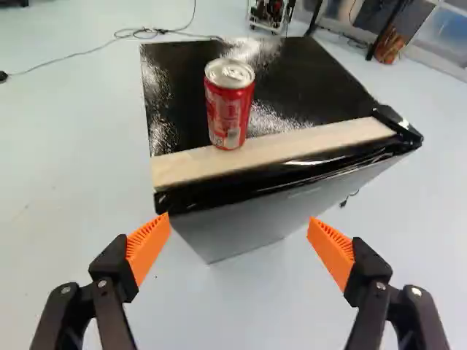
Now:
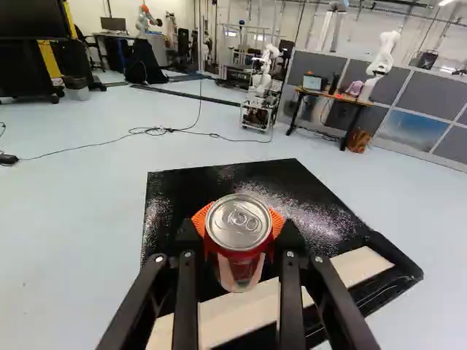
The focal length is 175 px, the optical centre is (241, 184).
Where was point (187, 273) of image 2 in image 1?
on the gripper
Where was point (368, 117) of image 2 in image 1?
[408, 15]
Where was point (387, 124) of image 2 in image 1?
[428, 27]
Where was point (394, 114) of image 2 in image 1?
[440, 13]
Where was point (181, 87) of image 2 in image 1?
out of view
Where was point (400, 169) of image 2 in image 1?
[428, 86]
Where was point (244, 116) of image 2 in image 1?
[252, 9]
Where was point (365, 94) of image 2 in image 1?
out of view
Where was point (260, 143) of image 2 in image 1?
hidden
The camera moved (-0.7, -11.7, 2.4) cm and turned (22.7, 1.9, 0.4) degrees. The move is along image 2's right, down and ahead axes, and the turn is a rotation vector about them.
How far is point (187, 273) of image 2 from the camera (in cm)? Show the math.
Same point in image 1: it moves with the camera, so can't triangulate
Depth by eye: about 11.3 cm
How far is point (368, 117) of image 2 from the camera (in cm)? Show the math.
Same point in image 1: (408, 15)
Lens distortion: too large to triangulate
Depth by eye: about 292.6 cm
